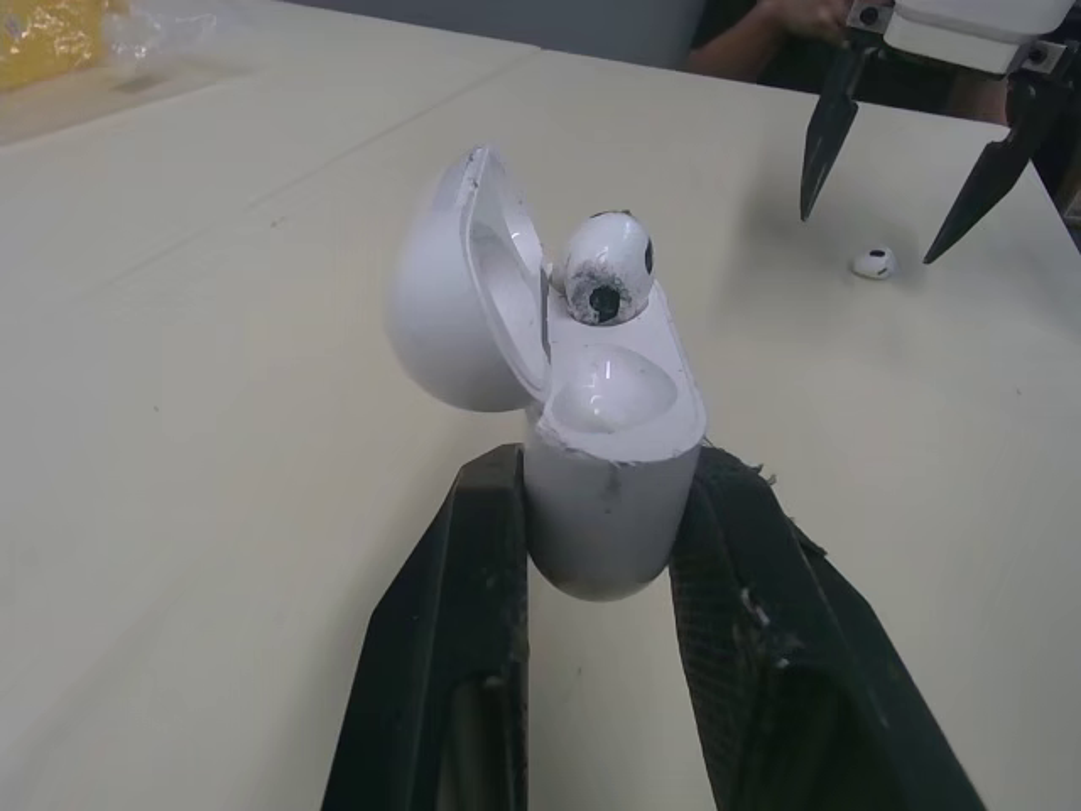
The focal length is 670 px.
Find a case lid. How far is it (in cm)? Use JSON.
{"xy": [467, 313], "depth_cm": 6.7}
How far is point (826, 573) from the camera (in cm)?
6.7
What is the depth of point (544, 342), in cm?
7.8
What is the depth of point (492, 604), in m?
0.062
